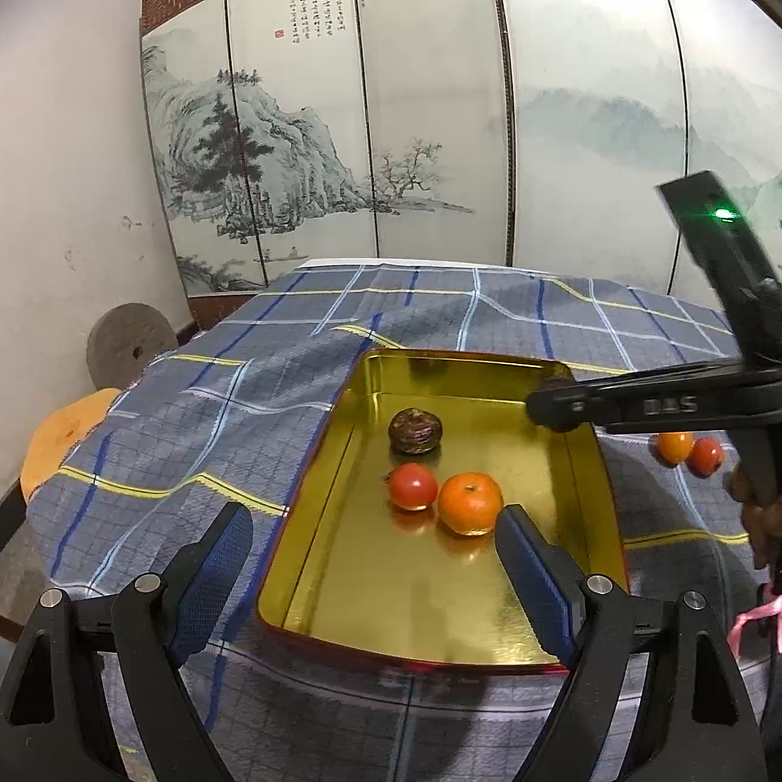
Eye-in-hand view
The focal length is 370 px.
the red tomato seen at (412,484) camera distance: 224 millimetres
the red tomato seen at (412,484) physical width: 31 millimetres
the dark brown fruit seen at (415,430) vs the tangerine seen at (468,500) closest: the tangerine
point-to-point distance the dark brown fruit seen at (415,430)–the tangerine seen at (468,500): 77 millimetres
the gold tin tray seen at (369,577) depth: 203 millimetres
